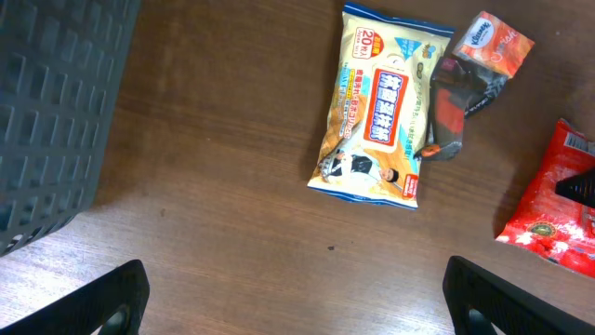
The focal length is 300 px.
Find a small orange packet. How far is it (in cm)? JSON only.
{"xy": [495, 46], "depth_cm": 35.8}
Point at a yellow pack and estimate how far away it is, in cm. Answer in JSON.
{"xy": [366, 172], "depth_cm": 34.9}
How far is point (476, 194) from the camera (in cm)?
38.8
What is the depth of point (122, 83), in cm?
37.4
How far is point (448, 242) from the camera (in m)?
0.39
